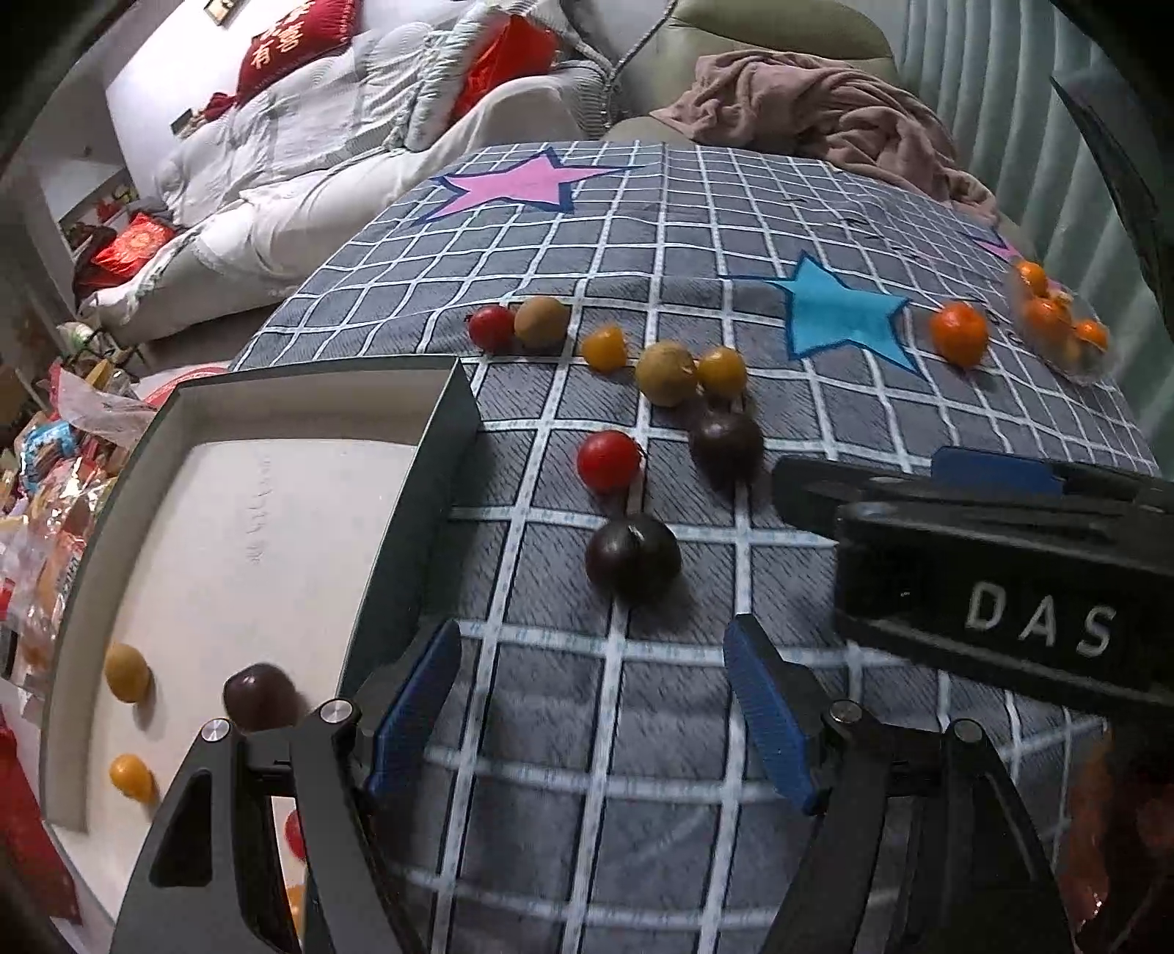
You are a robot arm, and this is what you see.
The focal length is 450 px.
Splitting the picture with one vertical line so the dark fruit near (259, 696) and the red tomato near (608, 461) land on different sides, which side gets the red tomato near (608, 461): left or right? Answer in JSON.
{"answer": "right"}
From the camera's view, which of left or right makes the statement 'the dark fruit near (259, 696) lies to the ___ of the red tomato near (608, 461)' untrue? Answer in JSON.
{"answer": "right"}
